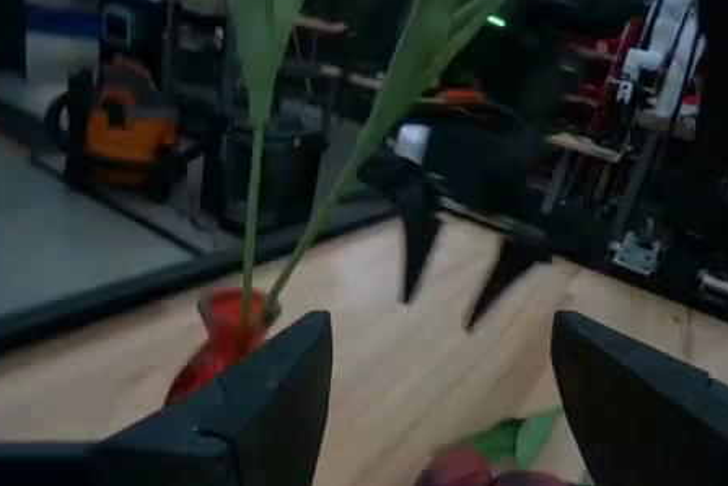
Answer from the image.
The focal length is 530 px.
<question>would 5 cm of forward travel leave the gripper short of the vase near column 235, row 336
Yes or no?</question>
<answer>yes</answer>
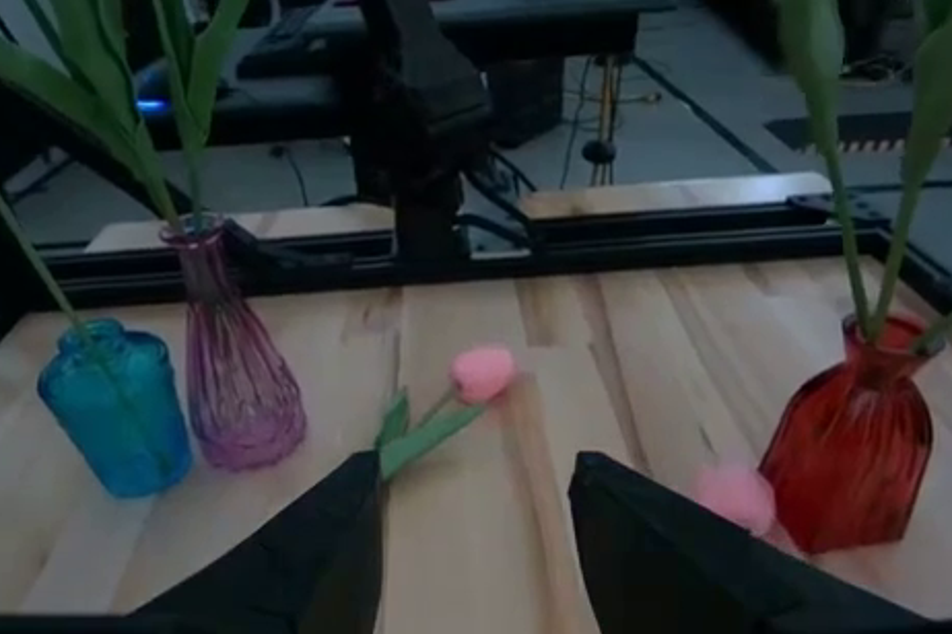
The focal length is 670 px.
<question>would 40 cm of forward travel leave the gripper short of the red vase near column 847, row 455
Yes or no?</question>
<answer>no</answer>
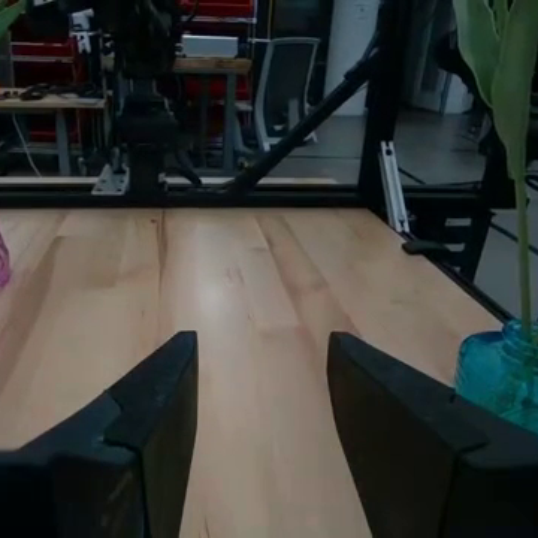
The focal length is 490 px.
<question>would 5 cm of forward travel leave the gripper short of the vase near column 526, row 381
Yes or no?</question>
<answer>yes</answer>
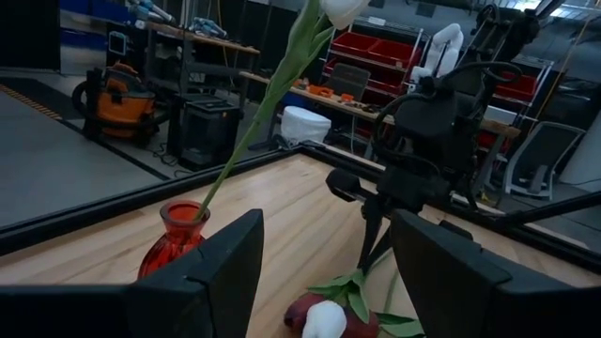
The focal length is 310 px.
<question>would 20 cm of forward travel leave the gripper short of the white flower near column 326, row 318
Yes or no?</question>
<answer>no</answer>
